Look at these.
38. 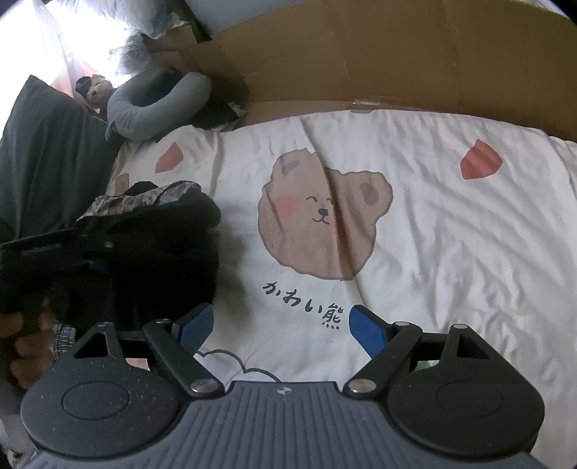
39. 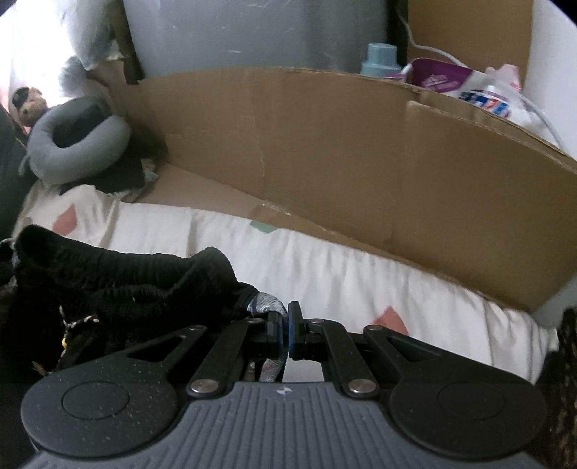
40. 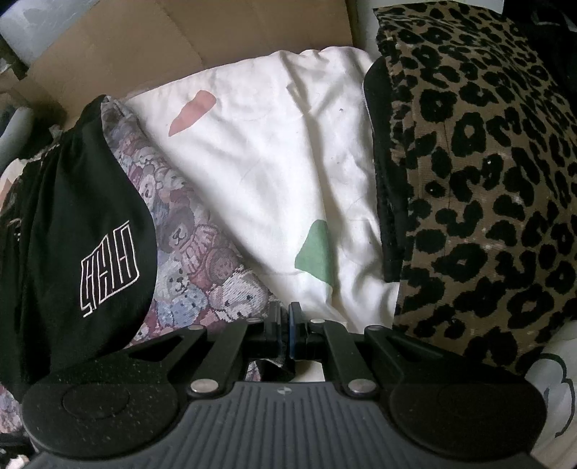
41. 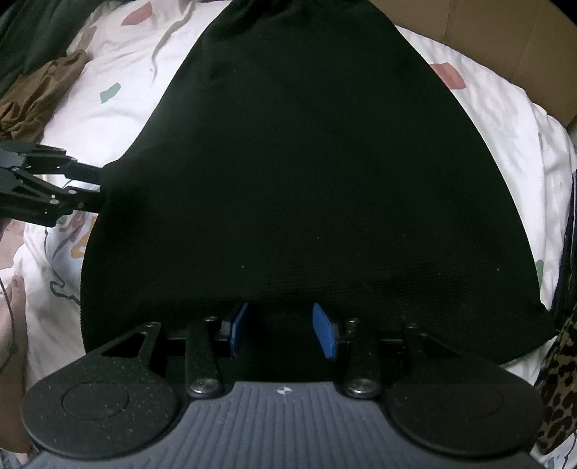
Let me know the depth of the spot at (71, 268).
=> 20.7 centimeters or so.
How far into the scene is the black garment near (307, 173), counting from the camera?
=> 19.6 centimeters.
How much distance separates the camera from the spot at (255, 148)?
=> 20.8 centimeters from the camera.
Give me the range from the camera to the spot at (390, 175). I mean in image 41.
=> Roughly 19.1 centimeters from the viewpoint.
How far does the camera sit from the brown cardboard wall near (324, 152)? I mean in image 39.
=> The brown cardboard wall near (324, 152) sits about 30.3 centimeters away.
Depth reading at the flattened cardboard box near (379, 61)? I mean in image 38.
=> The flattened cardboard box near (379, 61) sits about 35.7 centimeters away.
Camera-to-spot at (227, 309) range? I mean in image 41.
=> Depth: 15.3 centimeters.
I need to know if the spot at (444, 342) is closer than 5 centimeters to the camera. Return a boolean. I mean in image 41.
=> false
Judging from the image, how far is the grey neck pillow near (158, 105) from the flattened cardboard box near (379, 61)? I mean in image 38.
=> Around 50.2 centimeters.
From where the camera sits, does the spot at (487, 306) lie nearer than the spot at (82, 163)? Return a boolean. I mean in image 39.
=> true
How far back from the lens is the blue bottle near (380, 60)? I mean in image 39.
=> Depth: 27.2 centimeters.
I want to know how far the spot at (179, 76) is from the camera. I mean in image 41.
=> Close to 25.9 centimeters.
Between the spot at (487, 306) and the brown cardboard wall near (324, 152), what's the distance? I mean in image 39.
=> Best guess: 27.3 centimeters.
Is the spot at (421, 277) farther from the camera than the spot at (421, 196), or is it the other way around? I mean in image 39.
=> The spot at (421, 277) is farther.
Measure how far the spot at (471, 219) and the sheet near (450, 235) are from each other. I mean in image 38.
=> ~3.4 centimeters
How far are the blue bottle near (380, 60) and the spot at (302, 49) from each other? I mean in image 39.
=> About 10.3 centimeters apart.
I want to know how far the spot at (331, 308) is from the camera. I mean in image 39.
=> 29.7 centimeters or so.
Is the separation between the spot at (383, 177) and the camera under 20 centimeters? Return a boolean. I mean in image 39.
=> false
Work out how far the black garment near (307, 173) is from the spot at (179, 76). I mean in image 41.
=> Around 21.8 centimeters, point to point.
